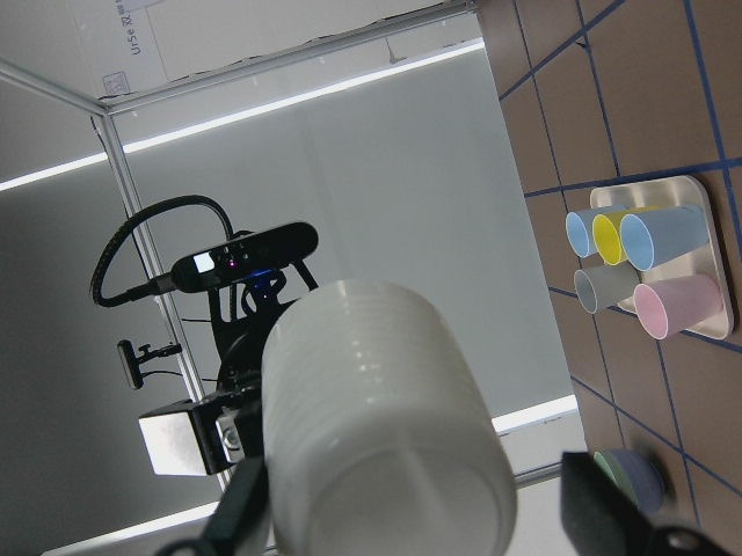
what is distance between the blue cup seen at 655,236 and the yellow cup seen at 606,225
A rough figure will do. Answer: 5 in
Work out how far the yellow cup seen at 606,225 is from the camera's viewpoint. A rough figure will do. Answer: 30 in
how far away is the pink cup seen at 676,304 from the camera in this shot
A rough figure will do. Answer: 27 in
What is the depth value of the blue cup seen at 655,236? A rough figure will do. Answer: 26 in
